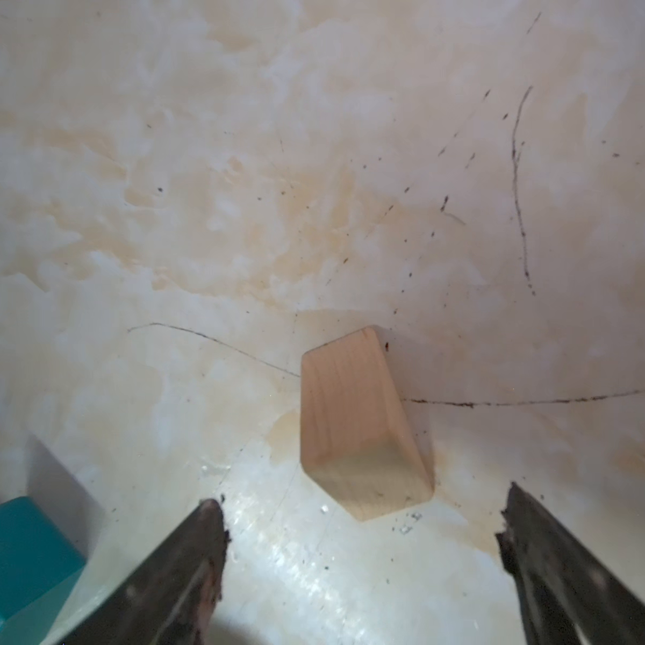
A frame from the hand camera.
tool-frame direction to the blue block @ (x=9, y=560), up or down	down
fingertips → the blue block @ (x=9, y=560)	143 millimetres
